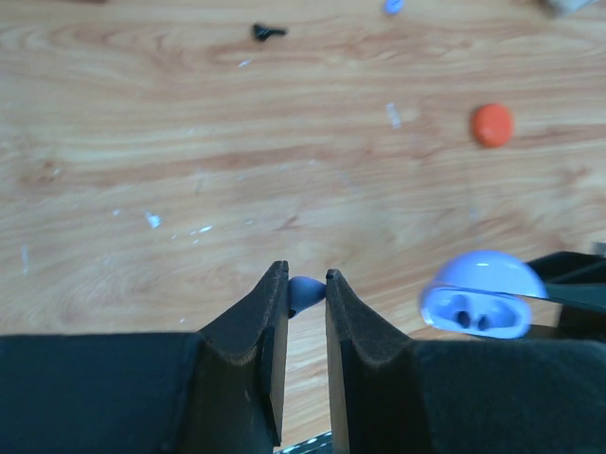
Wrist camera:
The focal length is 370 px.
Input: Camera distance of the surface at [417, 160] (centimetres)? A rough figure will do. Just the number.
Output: 39
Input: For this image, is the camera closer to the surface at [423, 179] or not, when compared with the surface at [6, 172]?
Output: No.
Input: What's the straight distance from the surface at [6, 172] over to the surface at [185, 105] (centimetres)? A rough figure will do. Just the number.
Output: 14
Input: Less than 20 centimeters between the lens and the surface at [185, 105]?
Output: No.
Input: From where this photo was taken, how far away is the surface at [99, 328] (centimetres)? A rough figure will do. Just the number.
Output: 29
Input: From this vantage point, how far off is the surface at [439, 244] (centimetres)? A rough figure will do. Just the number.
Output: 40
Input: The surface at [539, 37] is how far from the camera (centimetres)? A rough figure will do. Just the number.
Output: 45
